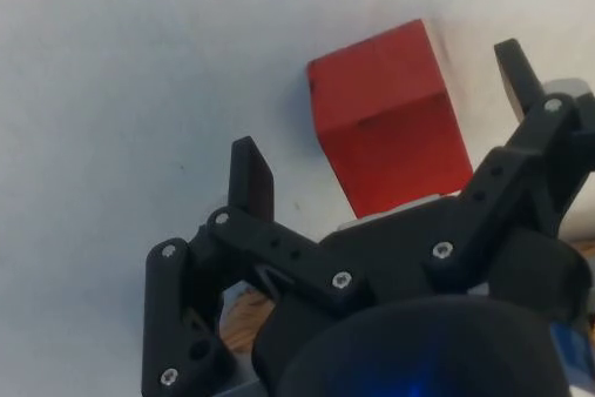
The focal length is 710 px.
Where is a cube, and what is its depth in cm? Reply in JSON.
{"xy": [389, 128], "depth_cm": 25.3}
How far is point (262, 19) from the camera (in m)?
0.277
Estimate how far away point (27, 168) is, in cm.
32.0
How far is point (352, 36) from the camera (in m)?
0.283
